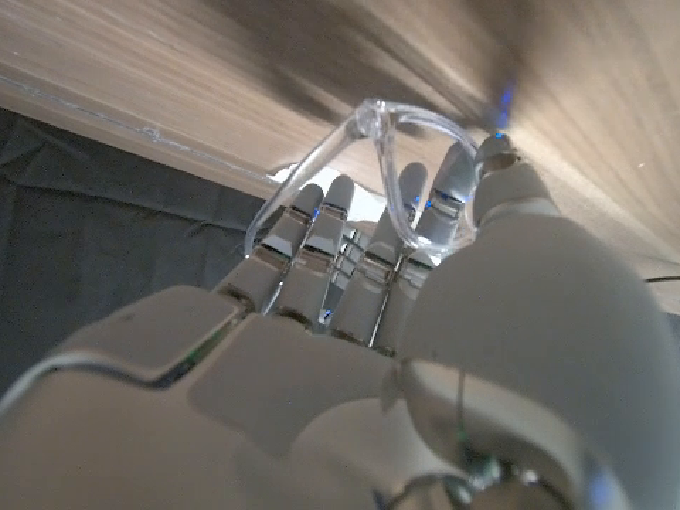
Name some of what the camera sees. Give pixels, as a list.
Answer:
- glasses (394, 179)

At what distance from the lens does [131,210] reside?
24.13 inches

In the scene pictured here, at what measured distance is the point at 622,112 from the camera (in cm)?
9.8

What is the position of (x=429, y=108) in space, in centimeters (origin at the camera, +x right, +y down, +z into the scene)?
(3.8, -5.6, 13.0)

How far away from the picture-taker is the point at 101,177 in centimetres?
59.4

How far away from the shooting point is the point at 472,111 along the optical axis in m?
0.125

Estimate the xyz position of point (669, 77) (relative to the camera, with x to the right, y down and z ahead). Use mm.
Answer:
(89, -44, 79)

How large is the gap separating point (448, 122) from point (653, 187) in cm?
10.4

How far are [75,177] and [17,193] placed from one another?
0.262 ft

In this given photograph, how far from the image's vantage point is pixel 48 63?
0.795 ft

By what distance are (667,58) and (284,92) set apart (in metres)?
0.147

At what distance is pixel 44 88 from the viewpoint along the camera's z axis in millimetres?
318

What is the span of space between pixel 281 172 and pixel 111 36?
0.630 feet

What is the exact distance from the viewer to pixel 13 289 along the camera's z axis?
570mm

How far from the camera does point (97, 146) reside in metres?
0.587

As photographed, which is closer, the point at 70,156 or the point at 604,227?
the point at 604,227

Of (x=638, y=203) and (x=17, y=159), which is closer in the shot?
(x=638, y=203)

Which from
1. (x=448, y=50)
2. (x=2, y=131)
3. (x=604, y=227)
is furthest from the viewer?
(x=2, y=131)
